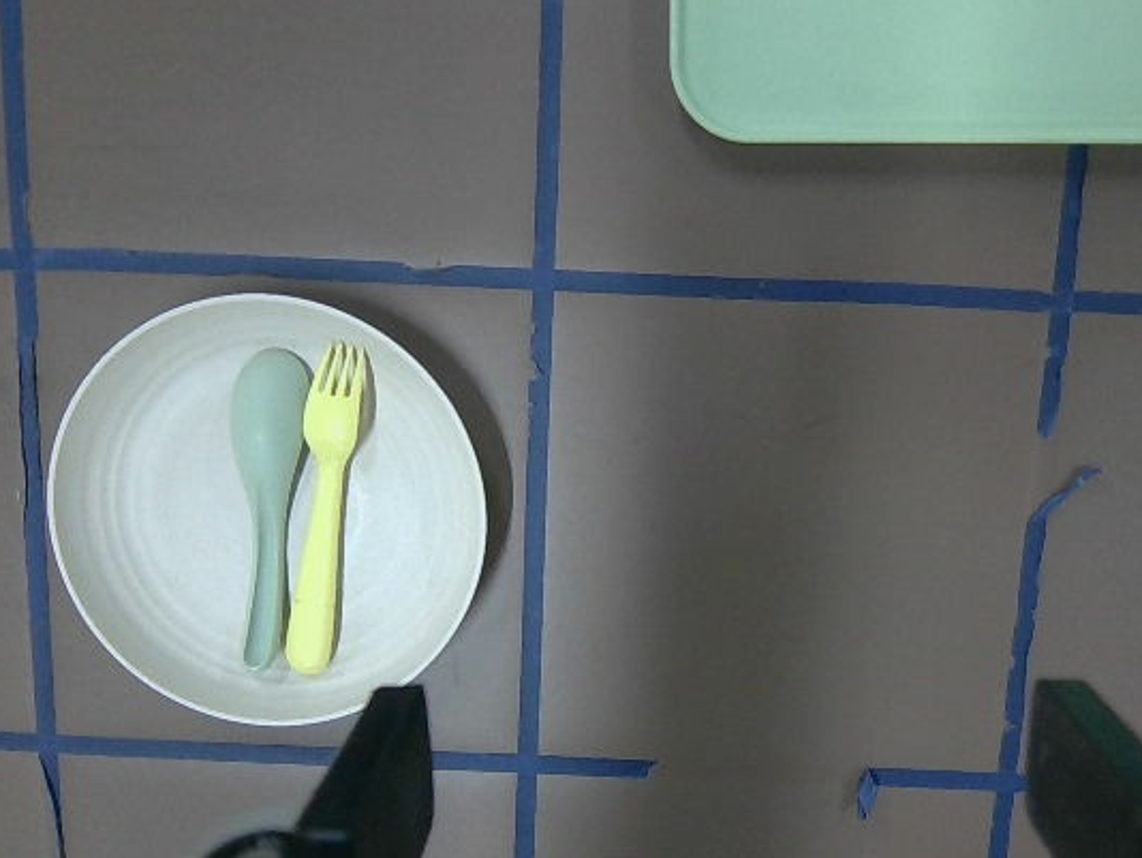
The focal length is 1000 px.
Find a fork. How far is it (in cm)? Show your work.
Pixel: (341, 379)
Edge pixels: (302, 673), (341, 343)
Size in the image = √((341 − 302)² + (673 − 343)²) = 332 px
Real size ≈ 15.5 cm
Depth = focal length × real size / size in the image = 1000 × 15.5 / 332 = 46.7 cm
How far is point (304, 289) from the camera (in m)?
0.462
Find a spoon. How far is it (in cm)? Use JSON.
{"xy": [264, 418], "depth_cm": 45.3}
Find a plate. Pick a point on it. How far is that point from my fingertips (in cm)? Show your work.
Where the fingertips would meet: pixel (726, 710), depth ≈ 15.9 cm
Plate: pixel (150, 523), depth ≈ 47.4 cm
Forward = object depth − fingertip depth = 47.4 − 15.9 = 31.5 cm
Right of the fingertips ≈ -25.0 cm
Down from the fingertips ≈ -1.2 cm
Total distance = √(forward² + right² + down²) = √(31.5² + (-25.0)² + (-1.2)²) = 40.2 cm
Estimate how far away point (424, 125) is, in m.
0.447
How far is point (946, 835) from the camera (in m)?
0.501
